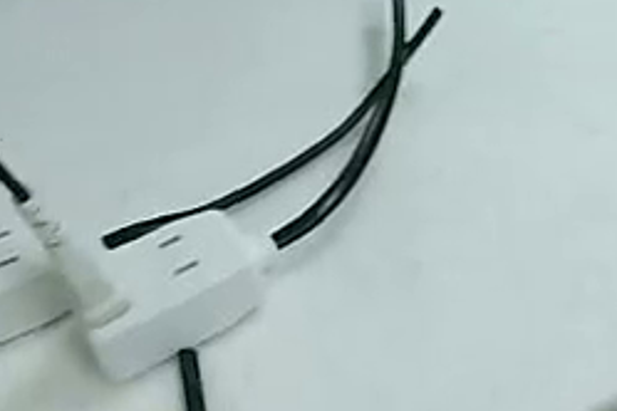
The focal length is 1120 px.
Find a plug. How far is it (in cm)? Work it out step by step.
Location: (189, 278)
Edges: (148, 233), (202, 339)
Size in pixels = √((202 − 148)² + (339 − 233)²) = 119 px
Real size ≈ 3.1 cm
Depth = focal length × real size / size in pixels = 1120 × 3.1 / 119 = 29.2 cm
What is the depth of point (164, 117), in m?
0.355
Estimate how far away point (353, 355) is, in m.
0.283
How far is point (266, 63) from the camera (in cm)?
36.2
